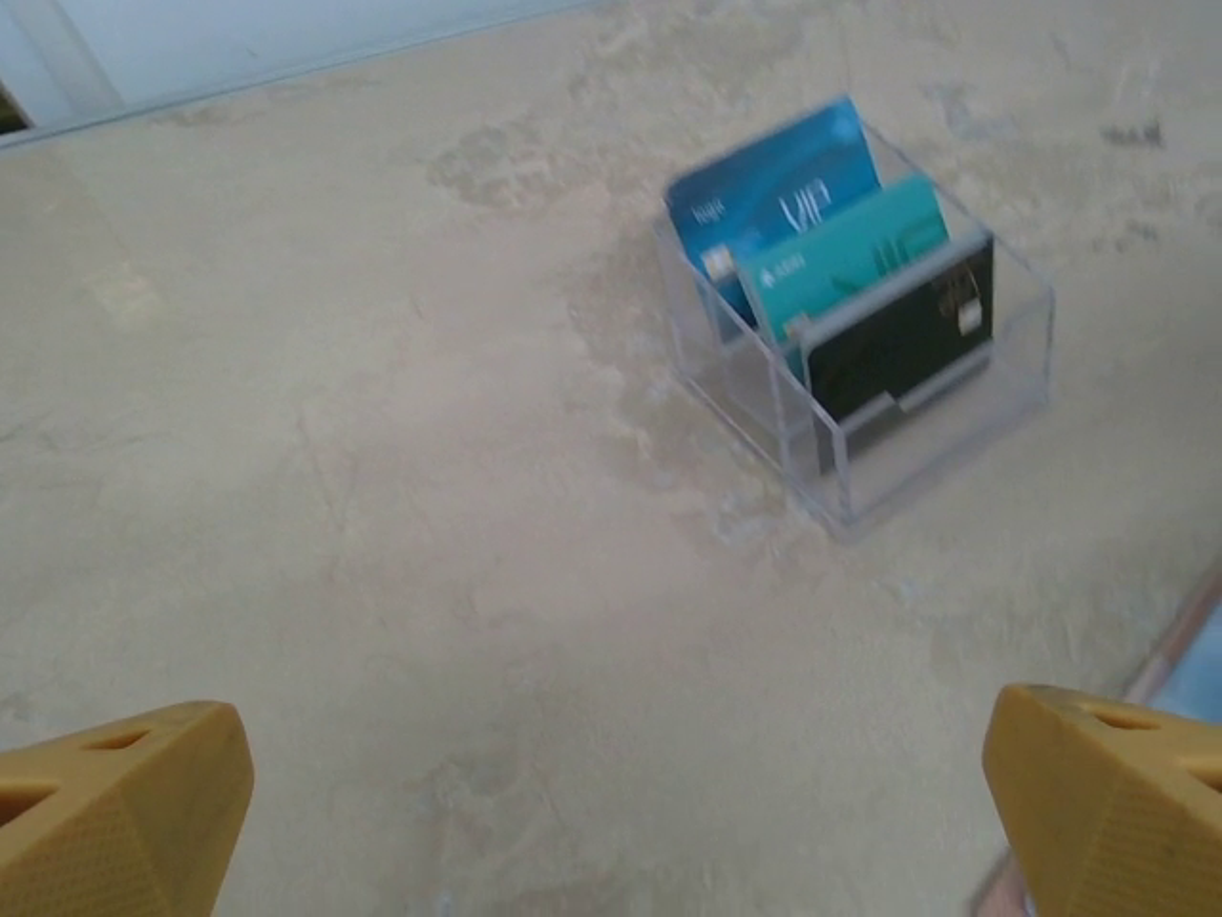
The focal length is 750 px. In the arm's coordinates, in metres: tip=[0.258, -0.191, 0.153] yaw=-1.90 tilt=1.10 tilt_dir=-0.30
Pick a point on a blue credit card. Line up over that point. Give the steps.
Blue credit card: pixel (795, 176)
Spot straight below the gripper: (637, 878)
Error right in the picture: about 0.064 m
Error up in the picture: about 0.216 m
Picture right, in the arm's axes = (cos(yaw), sin(yaw)) = (cos(-1.90), sin(-1.90)) = (-0.323, -0.946)
Picture up, in the arm's axes = (-sin(yaw), cos(yaw)) = (0.946, -0.323)
Move = error right * picture right + error up * picture up = 0.064 * (-0.323, -0.946) + 0.216 * (0.946, -0.323) = (0.184, -0.130) m
Target = tip + move = (0.258, -0.191) + (0.184, -0.130) = (0.442, -0.321) m
Length of the move = sqrt(0.184^2 + (-0.130)^2) = 0.225 m
Lined up to begin with (within 0.02 m)? 0.225 >= 0.02, so no
